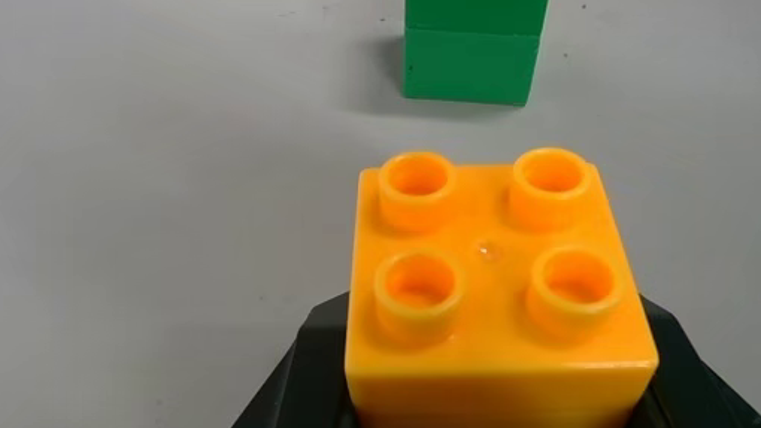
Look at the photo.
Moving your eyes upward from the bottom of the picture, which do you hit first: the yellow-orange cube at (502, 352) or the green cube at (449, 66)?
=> The yellow-orange cube
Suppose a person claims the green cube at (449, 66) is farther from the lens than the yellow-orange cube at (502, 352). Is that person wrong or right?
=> Right
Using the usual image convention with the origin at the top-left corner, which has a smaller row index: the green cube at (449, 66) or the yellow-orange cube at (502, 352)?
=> The green cube
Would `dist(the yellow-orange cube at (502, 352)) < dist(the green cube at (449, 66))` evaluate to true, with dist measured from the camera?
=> Yes
